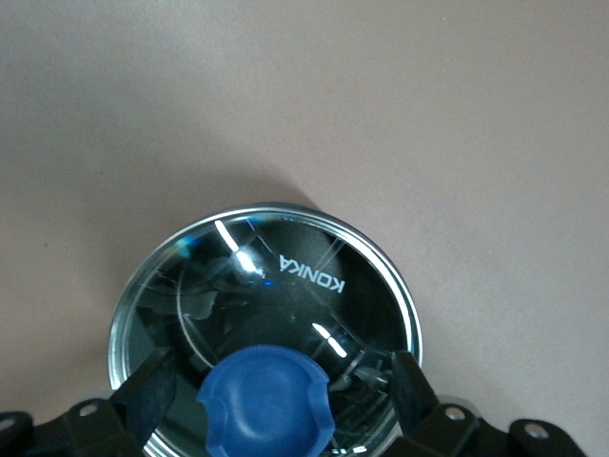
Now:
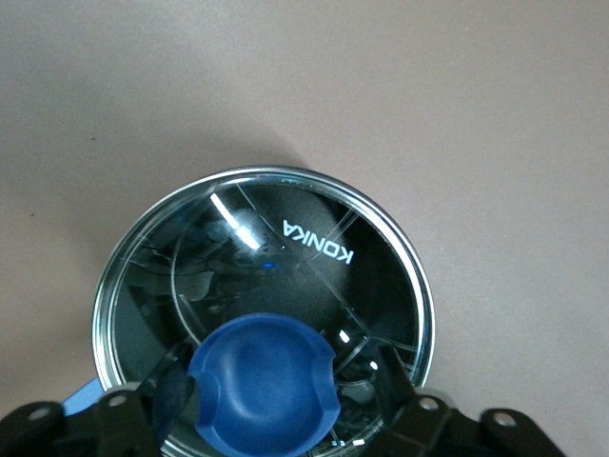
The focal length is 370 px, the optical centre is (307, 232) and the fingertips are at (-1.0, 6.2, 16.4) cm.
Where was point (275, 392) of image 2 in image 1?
[276, 414]
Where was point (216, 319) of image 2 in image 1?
[220, 337]
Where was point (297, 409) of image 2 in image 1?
[296, 428]
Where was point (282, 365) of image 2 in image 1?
[281, 389]
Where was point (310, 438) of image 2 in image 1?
[309, 453]
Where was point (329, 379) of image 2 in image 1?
[324, 401]
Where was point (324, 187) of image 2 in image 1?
[317, 222]
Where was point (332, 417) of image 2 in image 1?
[328, 434]
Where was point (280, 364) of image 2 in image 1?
[280, 389]
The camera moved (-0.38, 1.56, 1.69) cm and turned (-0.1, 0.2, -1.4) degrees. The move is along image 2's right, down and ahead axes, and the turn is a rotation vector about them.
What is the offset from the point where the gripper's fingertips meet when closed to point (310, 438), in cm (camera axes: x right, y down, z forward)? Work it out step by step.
In image 1: (309, 453)
Lens distortion: small
With the camera's turn undone = (309, 453) rotated by (0.1, -0.2, 1.4) degrees = (302, 452)
Parallax in y = 452 − 438 = 14 px
Pixels from centre = 452 − 232 = 220 px
Depth = (focal length × move down − pixels from centre × move ahead) / parallax = (370 × 1.56 − 220 × 1.69) / 14 = (577.2 − 371.8) / 14 = 205.4 / 14 = 14.7 cm
Right of the camera = (x − centre x) × depth / focal length = (310 − 307) × 14.7 / 370 = 0.1 cm
Down from the camera = (y − centre y) × depth / focal length = (438 − 232) × 14.7 / 370 = 8.2 cm
From the fingertips = (right, down, depth) − fingertips = (0.1, 8.2, 14.7) − (-1.0, 6.2, 16.4) = (1.1, 2.0, -1.7) cm
Between the fingers? no
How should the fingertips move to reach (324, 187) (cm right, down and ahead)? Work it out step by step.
In image 1: (317, 222)
Lens distortion: small
With the camera's turn undone = (317, 222) rotated by (0.1, -0.2, 1.4) degrees = (316, 222)
Parallax in y = 222 − 187 = 35 px
Pixels from centre = 222 − 232 = -10 px
Depth = (focal length × move down − pixels from centre × move ahead) / parallax = (370 × 1.56 − (-10) × 1.69) / 35 = (577.2 − (-16.9)) / 35 = 594.1 / 35 = 17.0 cm
Right of the camera = (x − centre x) × depth / focal length = (324 − 307) × 17.0 / 370 = 0.8 cm
Down from the camera = (y − centre y) × depth / focal length = (187 − 232) × 17.0 / 370 = -2.1 cm
From the fingertips = (right, down, depth) − fingertips = (0.8, -2.1, 17.0) − (-1.0, 6.2, 16.4) = (1.8, -8.3, 0.6) cm
Between the fingers? no
